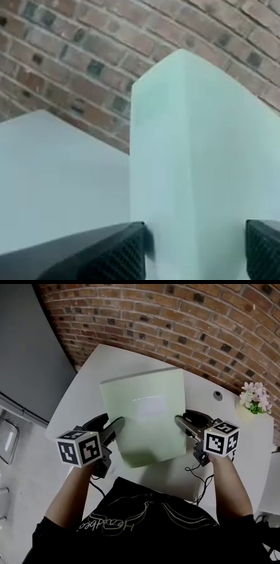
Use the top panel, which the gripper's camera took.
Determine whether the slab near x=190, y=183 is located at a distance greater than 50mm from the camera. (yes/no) yes
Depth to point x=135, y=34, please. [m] 0.479m
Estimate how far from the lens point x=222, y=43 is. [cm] 44.1cm
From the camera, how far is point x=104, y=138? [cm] 59.0cm
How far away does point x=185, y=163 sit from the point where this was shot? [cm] 9.2cm
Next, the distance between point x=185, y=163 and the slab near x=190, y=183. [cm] 1.0cm
